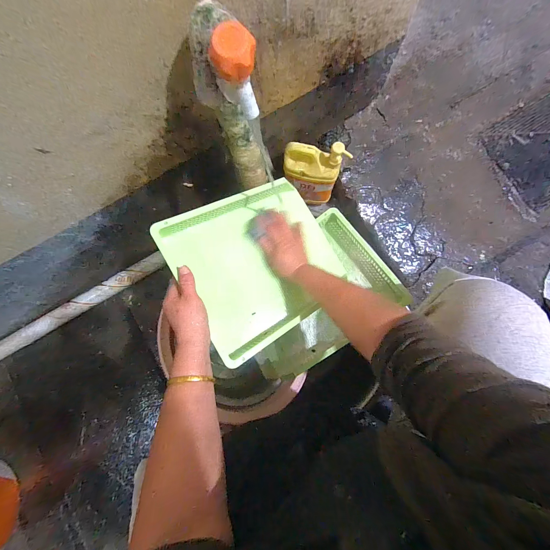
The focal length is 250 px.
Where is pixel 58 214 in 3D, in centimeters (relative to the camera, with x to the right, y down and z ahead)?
(-40.1, -11.3, 45.5)

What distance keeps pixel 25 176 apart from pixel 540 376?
72.1cm

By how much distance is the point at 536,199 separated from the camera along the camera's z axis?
2.339ft

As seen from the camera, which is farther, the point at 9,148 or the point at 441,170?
the point at 441,170

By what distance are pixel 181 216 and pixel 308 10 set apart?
0.376m

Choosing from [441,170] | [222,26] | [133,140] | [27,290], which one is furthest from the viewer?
[441,170]

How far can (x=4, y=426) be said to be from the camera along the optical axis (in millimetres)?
739

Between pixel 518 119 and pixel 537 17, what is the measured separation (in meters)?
0.321

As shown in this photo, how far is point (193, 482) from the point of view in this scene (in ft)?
0.864

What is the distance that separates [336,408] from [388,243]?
488 millimetres

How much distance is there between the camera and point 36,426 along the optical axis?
0.746 meters

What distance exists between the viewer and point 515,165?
2.348 feet

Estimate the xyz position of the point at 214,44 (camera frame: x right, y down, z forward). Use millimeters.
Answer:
(-56, -212, 226)

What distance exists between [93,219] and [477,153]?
1032mm

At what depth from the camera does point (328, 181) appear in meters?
0.643

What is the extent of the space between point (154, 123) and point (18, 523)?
45.12 inches

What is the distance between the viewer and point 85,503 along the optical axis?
2.305ft

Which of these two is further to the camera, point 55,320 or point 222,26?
point 55,320

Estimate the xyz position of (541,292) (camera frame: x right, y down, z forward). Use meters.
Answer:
(0.714, 0.047, 0.657)

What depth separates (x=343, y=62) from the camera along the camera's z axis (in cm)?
50.7

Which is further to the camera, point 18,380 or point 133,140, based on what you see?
point 18,380

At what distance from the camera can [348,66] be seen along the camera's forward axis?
0.521 meters

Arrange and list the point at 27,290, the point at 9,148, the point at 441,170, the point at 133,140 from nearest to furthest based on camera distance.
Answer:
the point at 9,148 < the point at 133,140 < the point at 27,290 < the point at 441,170
